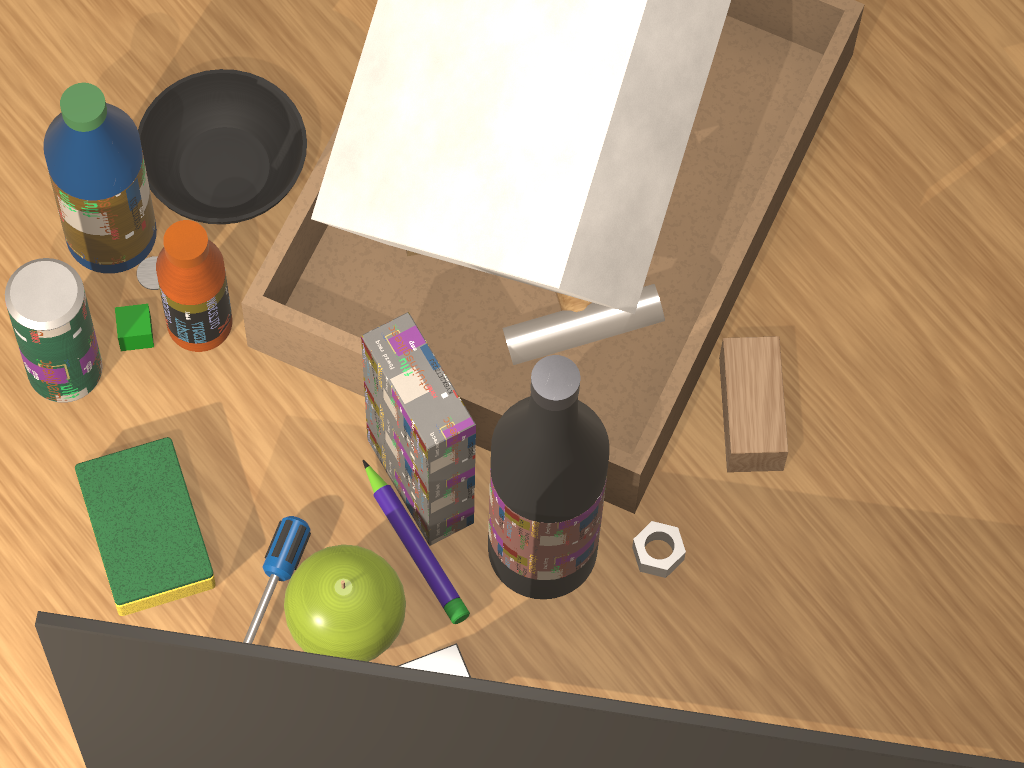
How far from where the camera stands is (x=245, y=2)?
2434 millimetres

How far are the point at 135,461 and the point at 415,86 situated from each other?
0.32m

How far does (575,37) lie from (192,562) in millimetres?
443

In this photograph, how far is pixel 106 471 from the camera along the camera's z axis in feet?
7.40

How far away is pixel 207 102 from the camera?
2382 mm

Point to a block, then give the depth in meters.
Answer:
(134,327), 2.304 meters

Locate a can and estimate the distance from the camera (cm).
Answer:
(54,329), 218.8 cm

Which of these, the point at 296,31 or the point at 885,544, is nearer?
the point at 885,544

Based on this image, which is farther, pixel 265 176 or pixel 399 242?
pixel 265 176

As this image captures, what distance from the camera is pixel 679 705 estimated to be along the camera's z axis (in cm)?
222.9

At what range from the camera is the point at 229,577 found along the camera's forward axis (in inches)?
88.92

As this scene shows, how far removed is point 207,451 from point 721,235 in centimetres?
40.1

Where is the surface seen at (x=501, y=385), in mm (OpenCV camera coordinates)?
(-7, 1, 2315)

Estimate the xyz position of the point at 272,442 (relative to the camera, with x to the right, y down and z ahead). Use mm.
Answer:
(-168, 41, 2298)

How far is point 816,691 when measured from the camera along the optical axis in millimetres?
2234

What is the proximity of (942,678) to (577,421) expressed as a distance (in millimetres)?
363

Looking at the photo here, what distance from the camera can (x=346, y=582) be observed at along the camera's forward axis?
2179 mm

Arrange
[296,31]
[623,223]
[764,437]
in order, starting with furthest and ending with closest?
[296,31] → [764,437] → [623,223]

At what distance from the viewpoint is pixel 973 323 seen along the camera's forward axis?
7.687 feet
